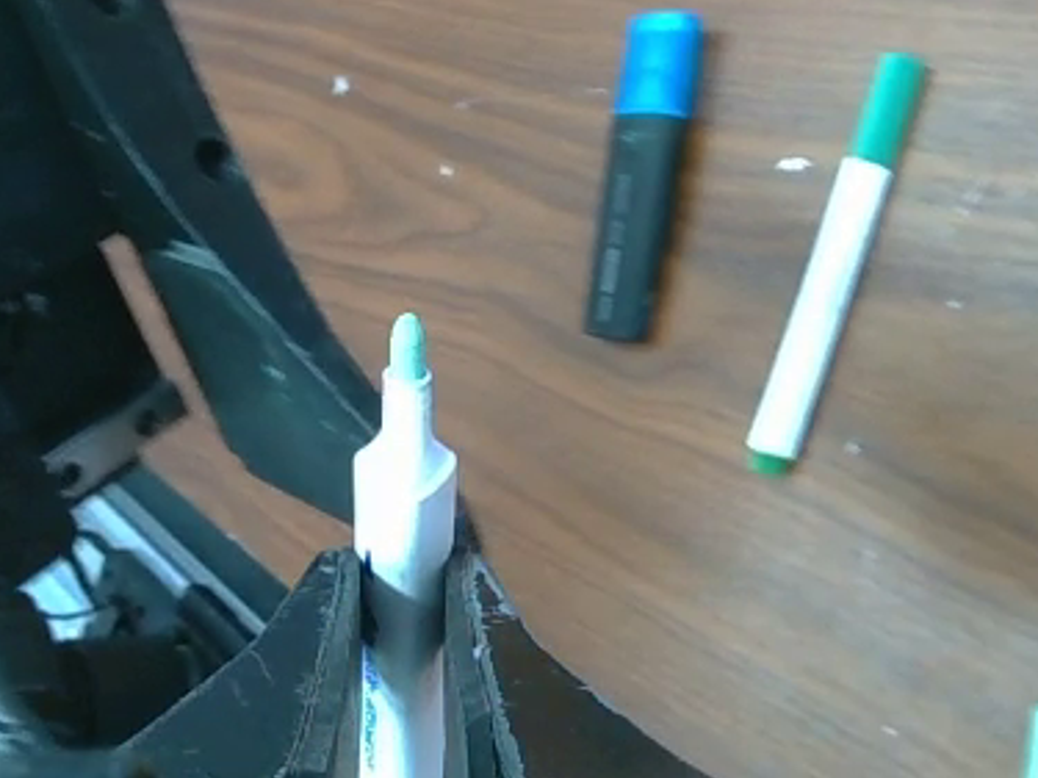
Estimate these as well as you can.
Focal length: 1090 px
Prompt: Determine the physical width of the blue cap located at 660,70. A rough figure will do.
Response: Just about 24 millimetres.

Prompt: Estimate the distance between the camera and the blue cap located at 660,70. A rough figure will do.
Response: Its depth is about 347 millimetres.

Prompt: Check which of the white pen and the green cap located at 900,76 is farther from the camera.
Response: That would be the green cap.

